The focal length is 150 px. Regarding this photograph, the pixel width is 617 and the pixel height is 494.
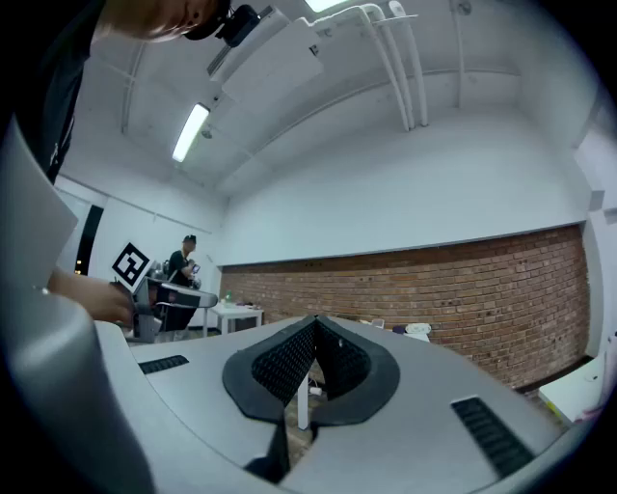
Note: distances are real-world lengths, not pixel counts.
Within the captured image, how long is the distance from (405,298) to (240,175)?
3241 mm

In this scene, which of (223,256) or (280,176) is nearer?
(280,176)

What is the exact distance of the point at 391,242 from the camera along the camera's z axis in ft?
3.587

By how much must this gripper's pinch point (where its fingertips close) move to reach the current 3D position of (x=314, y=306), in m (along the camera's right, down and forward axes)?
(0.033, 0.582, 1.351)

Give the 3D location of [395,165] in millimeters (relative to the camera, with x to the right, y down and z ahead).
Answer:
(829, -798, 1224)

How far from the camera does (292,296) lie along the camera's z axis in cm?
164.5

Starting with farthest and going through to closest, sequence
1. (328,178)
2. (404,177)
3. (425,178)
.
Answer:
(328,178), (404,177), (425,178)

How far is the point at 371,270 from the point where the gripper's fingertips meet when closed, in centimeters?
127.8

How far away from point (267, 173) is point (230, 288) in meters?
2.277

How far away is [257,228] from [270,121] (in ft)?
5.246

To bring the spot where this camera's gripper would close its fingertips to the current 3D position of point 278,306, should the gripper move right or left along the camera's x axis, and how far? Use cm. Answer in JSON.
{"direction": "left", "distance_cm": 42.2}

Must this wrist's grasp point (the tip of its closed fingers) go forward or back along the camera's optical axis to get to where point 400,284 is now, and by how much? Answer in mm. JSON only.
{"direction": "forward", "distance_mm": 977}

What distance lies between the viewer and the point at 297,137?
1.828 m

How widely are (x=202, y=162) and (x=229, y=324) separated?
10.091 feet

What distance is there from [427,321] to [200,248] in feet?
12.338

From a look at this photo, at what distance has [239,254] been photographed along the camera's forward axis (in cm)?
230.3

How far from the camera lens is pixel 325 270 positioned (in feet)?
4.950

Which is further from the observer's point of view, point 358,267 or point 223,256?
point 223,256

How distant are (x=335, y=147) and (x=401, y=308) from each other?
79.20 inches

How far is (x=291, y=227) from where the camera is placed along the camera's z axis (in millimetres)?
1761

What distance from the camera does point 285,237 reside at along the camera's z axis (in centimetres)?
177.1

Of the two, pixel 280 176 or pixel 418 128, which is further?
pixel 280 176

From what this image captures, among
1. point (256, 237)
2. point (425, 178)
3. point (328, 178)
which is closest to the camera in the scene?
point (425, 178)

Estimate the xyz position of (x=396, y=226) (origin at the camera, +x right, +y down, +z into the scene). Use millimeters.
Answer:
(699, -162, 1101)

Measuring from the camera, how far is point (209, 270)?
2723 millimetres

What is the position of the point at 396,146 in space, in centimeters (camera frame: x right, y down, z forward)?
(91.0, -107.4, 125.9)

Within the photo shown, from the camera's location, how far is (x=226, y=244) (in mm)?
2712
